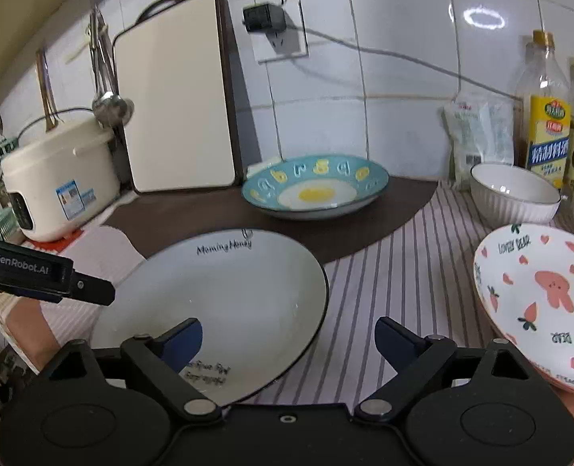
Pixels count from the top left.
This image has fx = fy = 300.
- From this vantage point, how far off is the surface at (225, 233)?
- 30.5 cm.
- How far apart, point to point, are the surface at (216, 115) and the surface at (377, 50)?
- 27.5 cm.
- Tell which is farther away: the surface at (90, 53) or the surface at (428, 195).
- The surface at (90, 53).
- Report the depth value at the surface at (377, 50).
- 36.7 cm.
- Is the surface at (534, 231) more remote from the camera than the surface at (216, 115)?
- No.
- What is the distance between the camera and the surface at (318, 203)?
- 38.4 cm.
